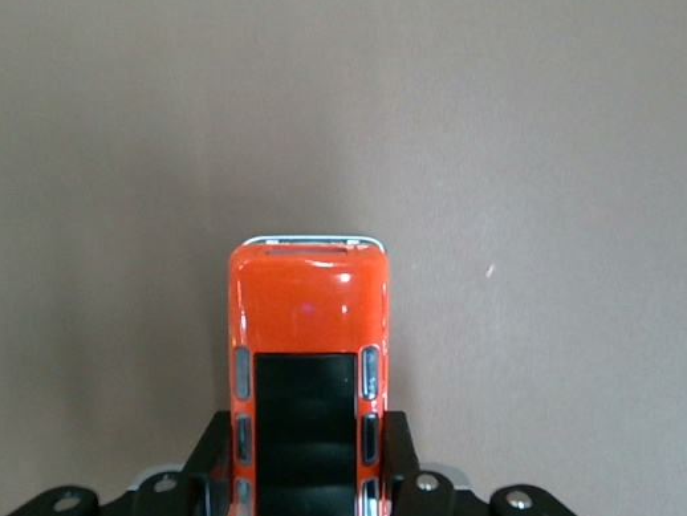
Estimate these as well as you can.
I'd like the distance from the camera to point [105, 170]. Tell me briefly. Maybe 0.186m.
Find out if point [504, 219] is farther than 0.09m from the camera Yes
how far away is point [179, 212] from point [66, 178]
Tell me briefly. About 0.044m apart.
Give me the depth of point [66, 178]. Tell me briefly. It's 0.186m away.
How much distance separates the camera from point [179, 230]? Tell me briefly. Depth: 0.186m.
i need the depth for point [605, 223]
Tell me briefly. Roughly 0.185m from the viewpoint.
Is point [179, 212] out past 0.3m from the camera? No
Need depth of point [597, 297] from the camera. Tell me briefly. Around 0.186m.
